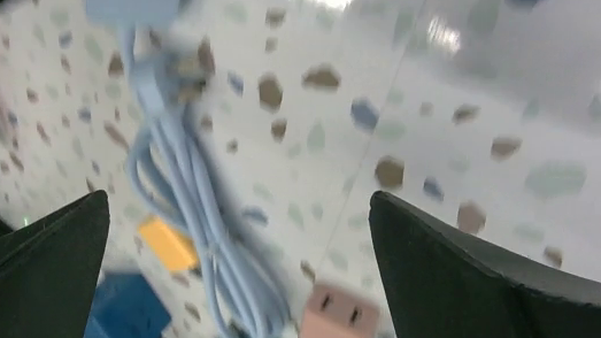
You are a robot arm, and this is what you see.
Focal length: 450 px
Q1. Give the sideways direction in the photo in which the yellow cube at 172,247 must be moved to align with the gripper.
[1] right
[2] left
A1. 1

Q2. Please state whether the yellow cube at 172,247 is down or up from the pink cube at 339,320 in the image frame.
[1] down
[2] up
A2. 2

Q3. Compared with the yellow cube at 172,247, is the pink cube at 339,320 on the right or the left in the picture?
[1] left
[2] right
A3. 2

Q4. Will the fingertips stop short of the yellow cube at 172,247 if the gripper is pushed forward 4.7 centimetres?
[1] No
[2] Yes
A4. 2

